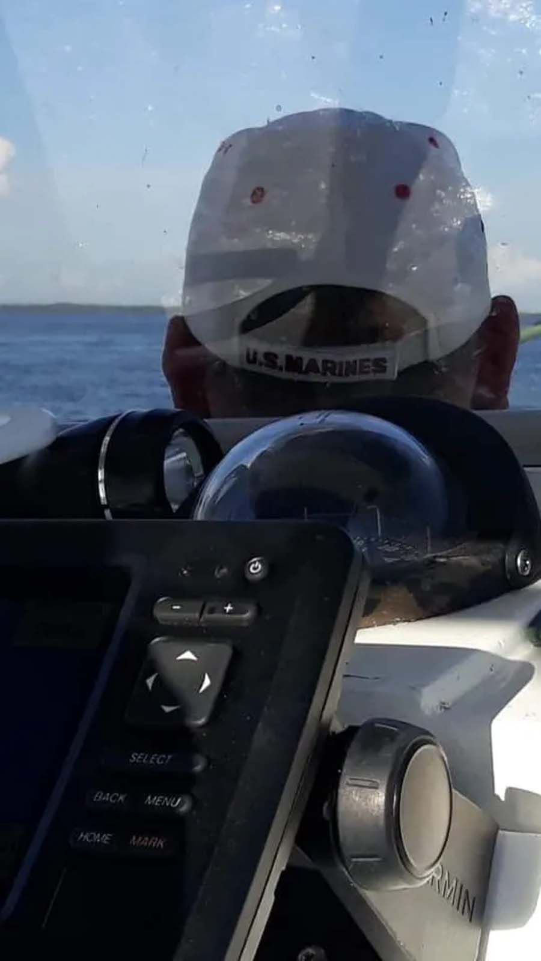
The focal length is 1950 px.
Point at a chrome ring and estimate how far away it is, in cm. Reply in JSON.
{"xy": [102, 465], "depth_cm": 72.6}
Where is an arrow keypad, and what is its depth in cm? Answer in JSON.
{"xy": [178, 683], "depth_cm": 52.5}
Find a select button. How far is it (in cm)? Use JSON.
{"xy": [153, 762], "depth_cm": 51.6}
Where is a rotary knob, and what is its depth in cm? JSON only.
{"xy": [392, 805], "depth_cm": 50.9}
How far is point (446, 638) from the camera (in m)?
0.681
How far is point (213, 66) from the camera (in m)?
0.943
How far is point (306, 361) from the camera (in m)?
0.978
